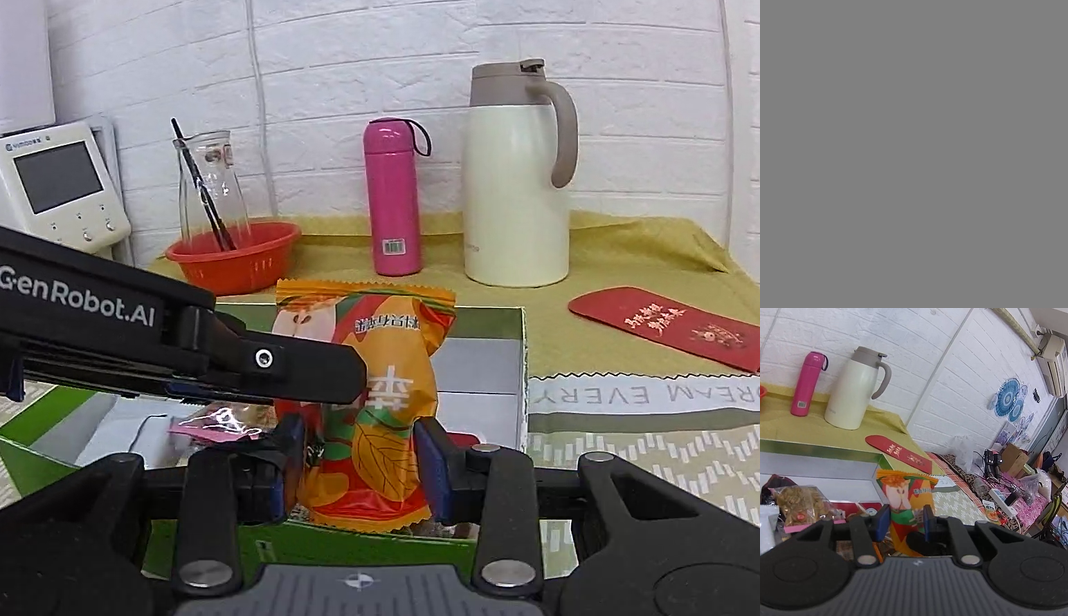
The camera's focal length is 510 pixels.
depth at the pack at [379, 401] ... 148 millimeters
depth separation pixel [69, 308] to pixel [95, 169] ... 678 millimeters
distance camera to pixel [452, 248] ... 692 millimeters
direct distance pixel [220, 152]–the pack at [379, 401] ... 554 millimeters
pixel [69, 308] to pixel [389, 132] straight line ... 578 millimeters
